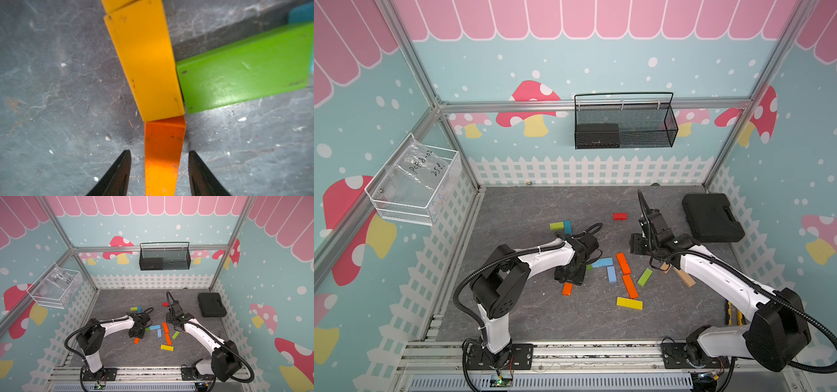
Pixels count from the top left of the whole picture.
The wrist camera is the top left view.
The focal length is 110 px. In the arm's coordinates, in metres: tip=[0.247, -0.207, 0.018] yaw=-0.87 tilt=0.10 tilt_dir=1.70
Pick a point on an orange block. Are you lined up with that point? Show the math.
Orange block: at (163, 153)
Where the gripper would land: (158, 157)
Gap right in the image ~ 0.004 m
Gap up in the image ~ 0.015 m
Image right, in the arm's axes = (cos(yaw), sin(yaw)) = (cos(-0.87), sin(-0.87)) = (0.645, -0.764)
Image up, in the arm's axes = (-sin(yaw), cos(yaw)) = (0.764, 0.645)
Move = gap right * image right + gap up * image up = 0.004 * (0.645, -0.764) + 0.015 * (0.764, 0.645) = (0.014, 0.007) m
New position = tip + move = (0.247, -0.207) + (0.014, 0.007) = (0.261, -0.200) m
Length of the move = sqrt(0.014**2 + 0.007**2) = 0.016 m
Lined up (within 0.02 m)? 0.016 < 0.02, so yes
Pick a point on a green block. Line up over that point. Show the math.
Green block: at (246, 68)
Where the gripper would land: (158, 157)
Gap right in the image ~ 0.045 m
Gap up in the image ~ 0.073 m
Image right, in the arm's axes = (cos(yaw), sin(yaw)) = (cos(-0.87), sin(-0.87)) = (0.645, -0.764)
Image up, in the arm's axes = (-sin(yaw), cos(yaw)) = (0.764, 0.645)
Move = gap right * image right + gap up * image up = 0.045 * (0.645, -0.764) + 0.073 * (0.764, 0.645) = (0.085, 0.013) m
New position = tip + move = (0.247, -0.207) + (0.085, 0.013) = (0.332, -0.194) m
Length of the move = sqrt(0.085**2 + 0.013**2) = 0.086 m
Lined up already (within 0.02 m)? 0.086 >= 0.02, so no
